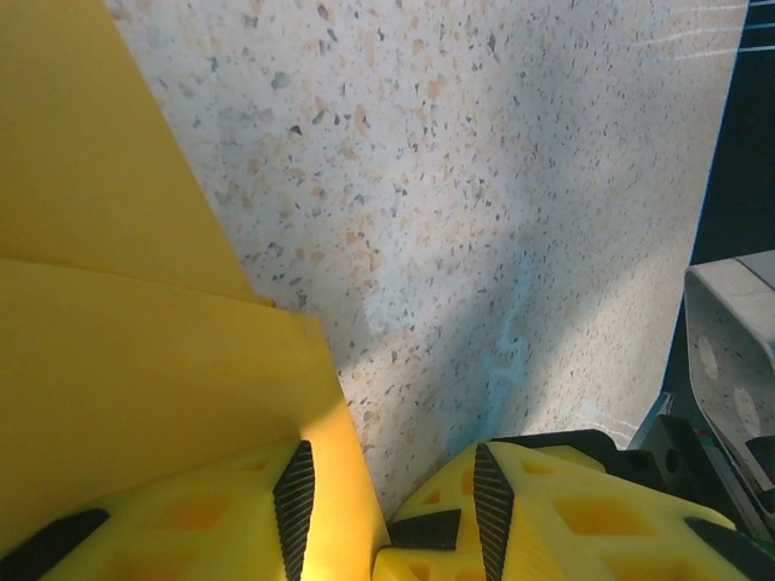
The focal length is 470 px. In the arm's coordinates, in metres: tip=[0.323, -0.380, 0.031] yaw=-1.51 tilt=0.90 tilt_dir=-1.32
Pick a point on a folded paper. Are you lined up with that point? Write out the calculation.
Folded paper: at (121, 315)
Where the gripper would land if it went straight down: (336, 431)
Gap right in the image ≈ -0.038 m
Gap up in the image ≈ 0.039 m
Image right, in the arm's axes = (cos(yaw), sin(yaw)) = (cos(-1.51), sin(-1.51)) = (0.061, -0.998)
Image up, in the arm's axes = (-sin(yaw), cos(yaw)) = (0.998, 0.061)
Move = gap right · image right + gap up · image up = -0.038 · (0.061, -0.998) + 0.039 · (0.998, 0.061) = (0.037, 0.040) m
Target = tip + move = (0.323, -0.380) + (0.037, 0.040) = (0.360, -0.340) m
Length of the move = √(0.037² + 0.040²) = 0.054 m
Lined up (within 0.02 m)? 0.054 ≥ 0.02, so no
